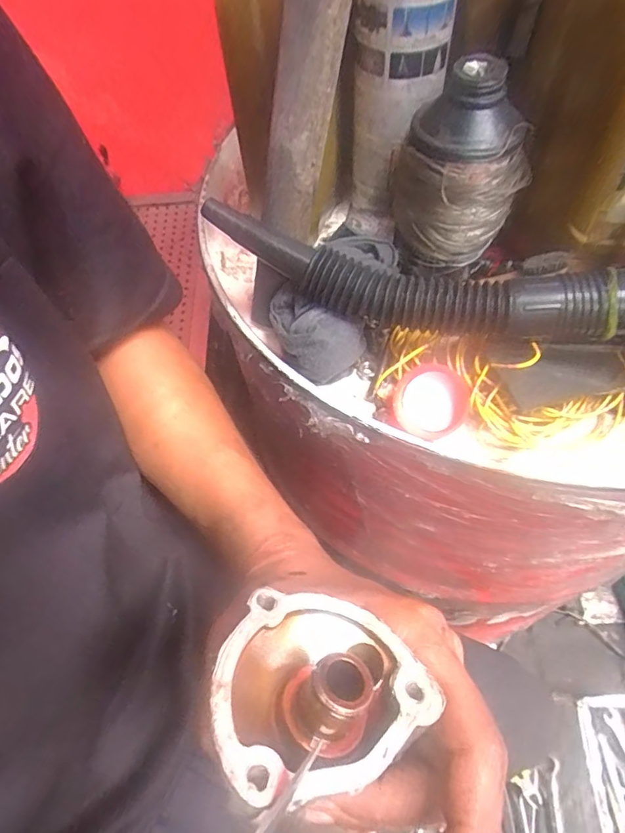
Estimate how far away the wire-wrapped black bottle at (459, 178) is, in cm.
33.9
